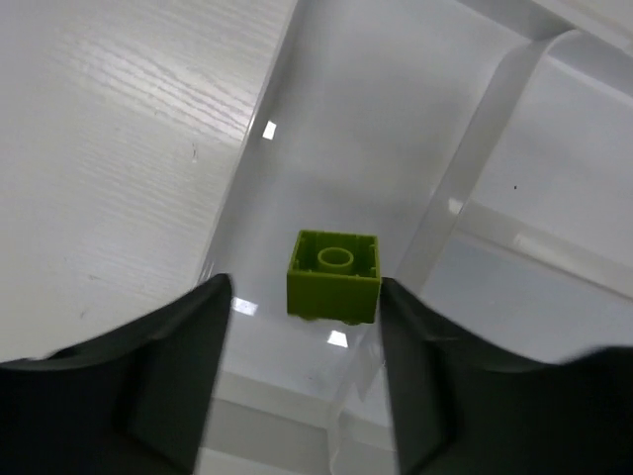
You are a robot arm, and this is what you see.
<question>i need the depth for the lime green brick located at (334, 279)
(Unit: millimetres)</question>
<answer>About 134mm from the camera.</answer>
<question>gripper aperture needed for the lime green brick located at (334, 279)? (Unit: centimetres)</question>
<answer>Maybe 3.2cm.</answer>
